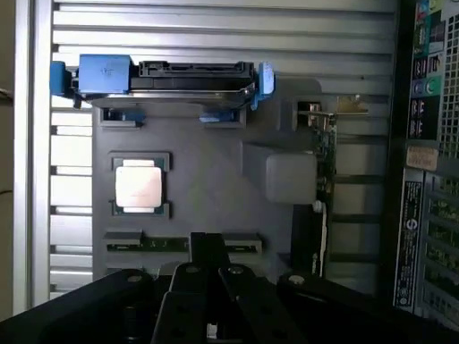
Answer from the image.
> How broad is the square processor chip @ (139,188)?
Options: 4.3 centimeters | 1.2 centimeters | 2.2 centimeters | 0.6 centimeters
4.3 centimeters
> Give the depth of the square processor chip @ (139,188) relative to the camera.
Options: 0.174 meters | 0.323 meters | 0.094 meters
0.323 meters
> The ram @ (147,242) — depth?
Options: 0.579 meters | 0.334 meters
0.334 meters
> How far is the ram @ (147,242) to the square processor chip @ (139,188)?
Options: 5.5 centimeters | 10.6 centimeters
5.5 centimeters
